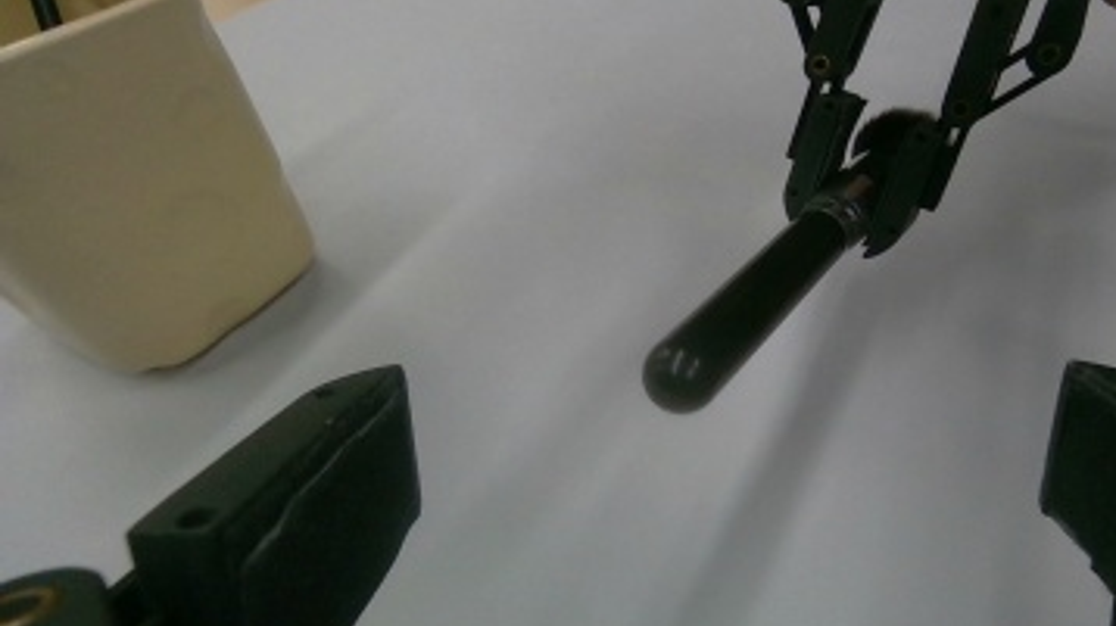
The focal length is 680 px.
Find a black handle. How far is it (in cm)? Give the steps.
Position in the image: (712, 341)
Edge pixels: (723, 288), (767, 332)
Apparent size = √((767 - 723)² + (332 - 288)²) = 62 px
True size ≈ 1.4 cm
Depth = focal length · true size / apparent size = 680 · 1.4 / 62 = 15.4 cm
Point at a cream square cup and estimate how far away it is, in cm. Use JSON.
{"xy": [154, 228], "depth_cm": 19.8}
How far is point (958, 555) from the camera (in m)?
0.201
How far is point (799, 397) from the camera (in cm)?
23.7
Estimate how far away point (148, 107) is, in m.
0.184
